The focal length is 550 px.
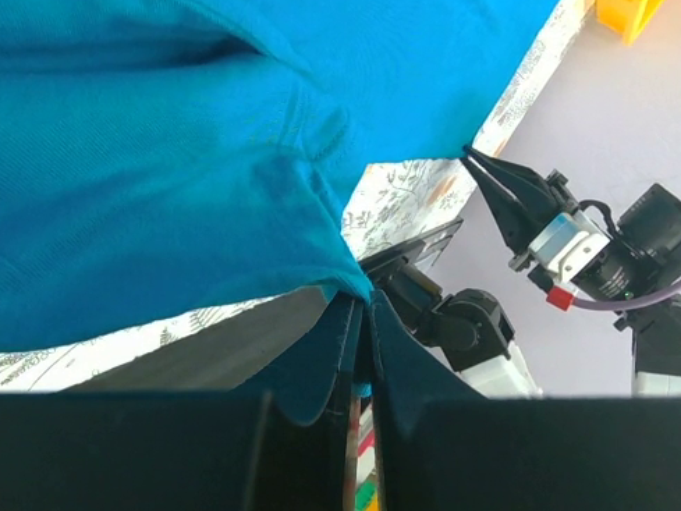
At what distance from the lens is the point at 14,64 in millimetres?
118

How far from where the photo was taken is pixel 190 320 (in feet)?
0.928

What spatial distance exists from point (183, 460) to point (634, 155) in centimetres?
83.3

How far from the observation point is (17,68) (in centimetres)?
11.9

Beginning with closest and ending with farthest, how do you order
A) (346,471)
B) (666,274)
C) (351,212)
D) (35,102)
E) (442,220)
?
(346,471), (35,102), (351,212), (666,274), (442,220)

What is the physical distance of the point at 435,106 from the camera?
37.9cm

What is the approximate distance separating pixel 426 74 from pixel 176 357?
21.9 centimetres

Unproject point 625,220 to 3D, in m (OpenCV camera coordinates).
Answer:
(0.263, -0.032, 0.487)

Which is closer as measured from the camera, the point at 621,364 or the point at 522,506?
the point at 522,506

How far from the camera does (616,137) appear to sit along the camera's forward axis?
73.9cm

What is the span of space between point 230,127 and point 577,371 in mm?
805

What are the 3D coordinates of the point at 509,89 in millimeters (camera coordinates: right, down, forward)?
(179, -176, 563)

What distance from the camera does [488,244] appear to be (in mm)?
858

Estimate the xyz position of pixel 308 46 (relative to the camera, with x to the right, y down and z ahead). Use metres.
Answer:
(-0.012, -0.080, 0.205)

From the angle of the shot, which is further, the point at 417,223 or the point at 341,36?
the point at 417,223

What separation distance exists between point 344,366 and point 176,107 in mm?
97

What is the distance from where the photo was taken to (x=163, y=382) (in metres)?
0.304

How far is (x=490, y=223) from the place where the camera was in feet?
2.779

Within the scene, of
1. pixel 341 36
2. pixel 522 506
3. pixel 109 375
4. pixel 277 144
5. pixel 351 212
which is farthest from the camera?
pixel 351 212

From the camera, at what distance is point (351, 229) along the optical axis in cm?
41.6

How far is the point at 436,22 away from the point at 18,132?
230 millimetres

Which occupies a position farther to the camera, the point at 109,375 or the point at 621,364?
the point at 621,364

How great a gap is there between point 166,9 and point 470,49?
278 millimetres
